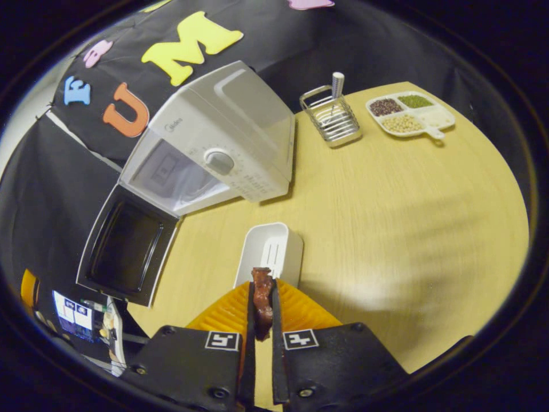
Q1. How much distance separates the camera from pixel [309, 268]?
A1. Approx. 23.2 centimeters.

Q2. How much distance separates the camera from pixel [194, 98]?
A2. Approx. 16.2 centimeters.

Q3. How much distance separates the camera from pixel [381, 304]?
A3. Approx. 15.3 centimeters.

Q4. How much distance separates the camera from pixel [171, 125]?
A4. Approx. 18.0 centimeters.

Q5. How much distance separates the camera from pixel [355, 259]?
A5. Approx. 20.9 centimeters.

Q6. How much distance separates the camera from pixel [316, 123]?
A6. Approx. 32.5 centimeters.

